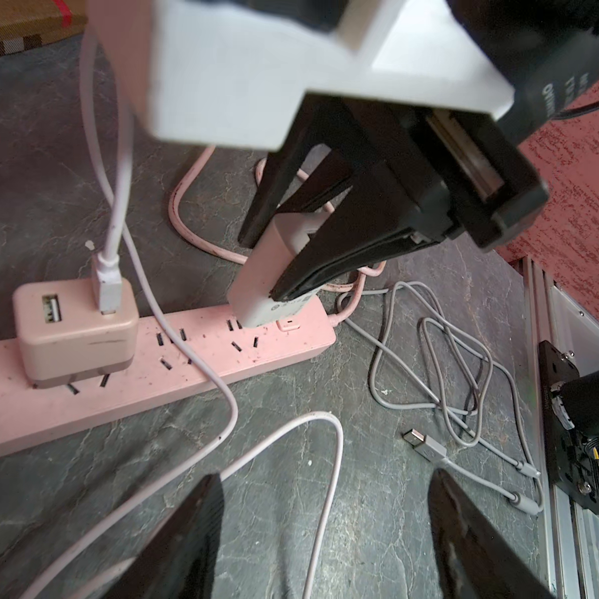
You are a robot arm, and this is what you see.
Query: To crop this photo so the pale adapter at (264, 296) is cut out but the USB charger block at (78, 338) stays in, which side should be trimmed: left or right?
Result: right
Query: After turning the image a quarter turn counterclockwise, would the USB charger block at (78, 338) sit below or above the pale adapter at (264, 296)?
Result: below
